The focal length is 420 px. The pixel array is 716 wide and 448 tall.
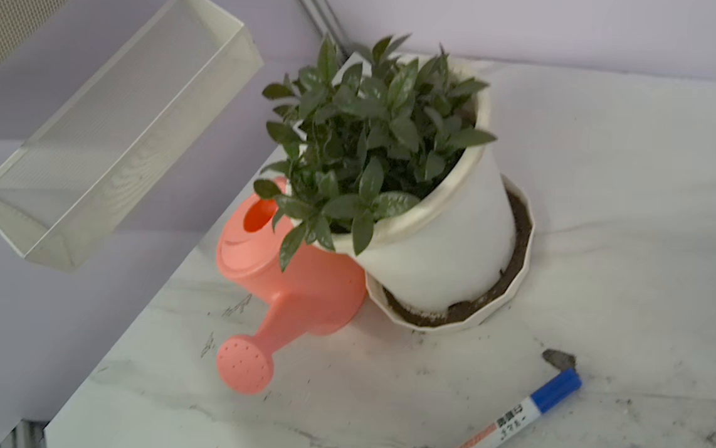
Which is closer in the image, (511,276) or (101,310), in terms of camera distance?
(511,276)

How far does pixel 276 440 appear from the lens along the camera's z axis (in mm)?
390

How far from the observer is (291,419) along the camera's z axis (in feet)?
1.290

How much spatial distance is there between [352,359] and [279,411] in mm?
87

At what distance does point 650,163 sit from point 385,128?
0.797 feet

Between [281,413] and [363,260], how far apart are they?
190 millimetres

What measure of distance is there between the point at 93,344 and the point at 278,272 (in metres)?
0.466

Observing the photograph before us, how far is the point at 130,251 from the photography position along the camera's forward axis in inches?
25.39

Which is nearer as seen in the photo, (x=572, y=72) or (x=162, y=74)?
(x=572, y=72)

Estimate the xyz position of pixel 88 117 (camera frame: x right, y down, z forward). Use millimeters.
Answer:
(-325, -120, 539)

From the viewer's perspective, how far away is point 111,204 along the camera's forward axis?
1.583 feet

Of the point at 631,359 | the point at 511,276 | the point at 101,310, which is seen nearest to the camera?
the point at 631,359

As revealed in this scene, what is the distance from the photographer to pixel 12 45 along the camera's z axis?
1.344 ft

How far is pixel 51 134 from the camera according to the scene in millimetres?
527

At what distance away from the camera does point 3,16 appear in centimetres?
39.0

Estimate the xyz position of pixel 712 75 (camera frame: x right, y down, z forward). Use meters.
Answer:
(0.305, -0.118, 0.346)

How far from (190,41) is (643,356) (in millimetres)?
586

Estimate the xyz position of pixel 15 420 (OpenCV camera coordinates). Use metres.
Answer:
(-0.483, 0.261, 0.625)

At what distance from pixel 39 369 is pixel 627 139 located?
0.781 meters

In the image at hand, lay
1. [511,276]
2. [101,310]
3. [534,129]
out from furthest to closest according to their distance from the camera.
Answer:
[101,310], [534,129], [511,276]

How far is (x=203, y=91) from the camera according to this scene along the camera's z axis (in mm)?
491

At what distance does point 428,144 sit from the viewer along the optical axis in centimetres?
26.3

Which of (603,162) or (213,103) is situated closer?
(603,162)
